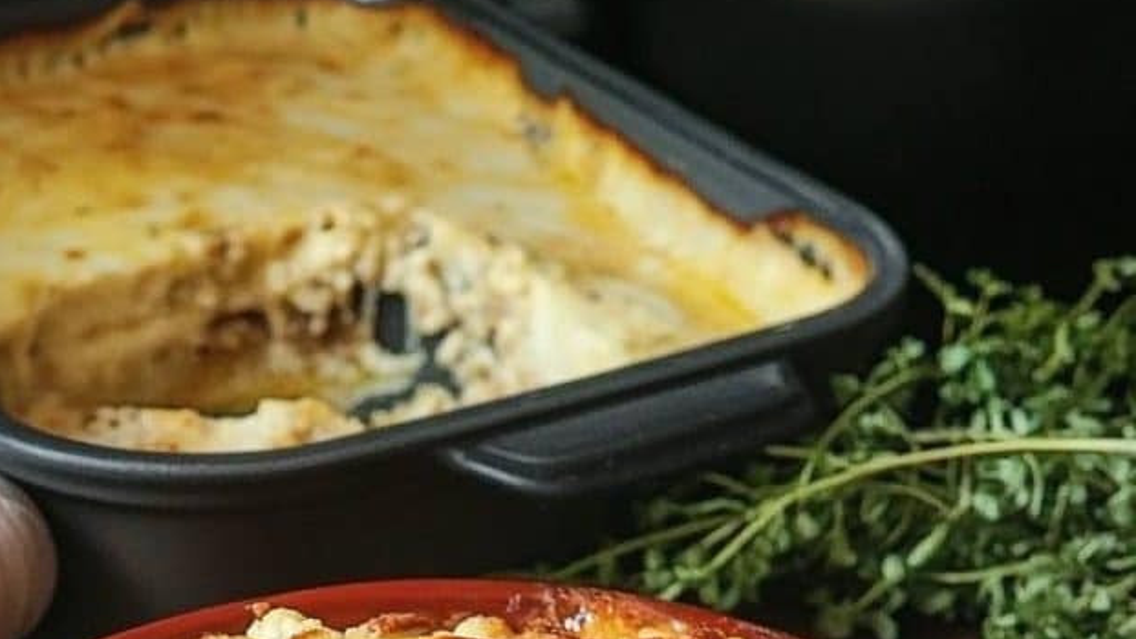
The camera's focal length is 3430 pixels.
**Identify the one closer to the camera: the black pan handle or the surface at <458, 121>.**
The black pan handle

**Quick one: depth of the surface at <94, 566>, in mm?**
850 millimeters

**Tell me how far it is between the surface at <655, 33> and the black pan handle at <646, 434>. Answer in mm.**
244 millimeters

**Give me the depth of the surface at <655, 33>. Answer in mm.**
1050 millimeters

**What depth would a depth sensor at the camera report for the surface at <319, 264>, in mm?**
1028 millimeters

